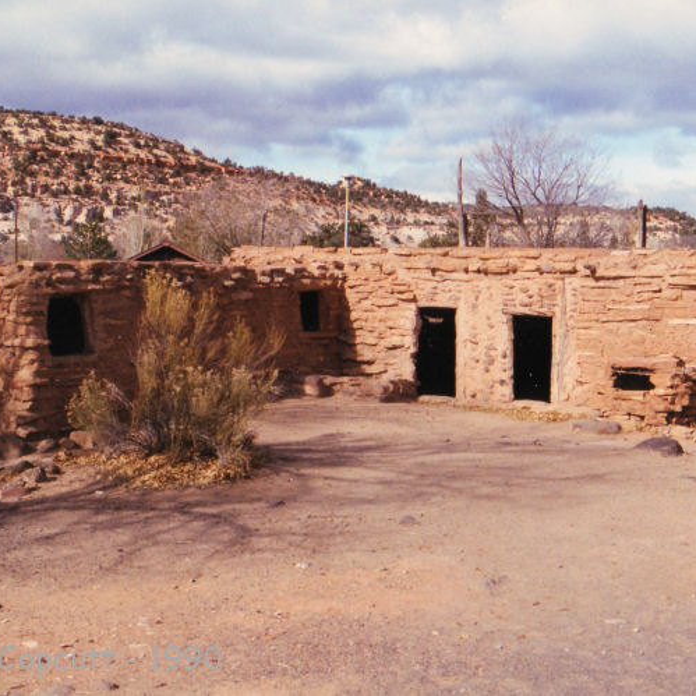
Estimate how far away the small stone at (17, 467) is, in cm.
817.2
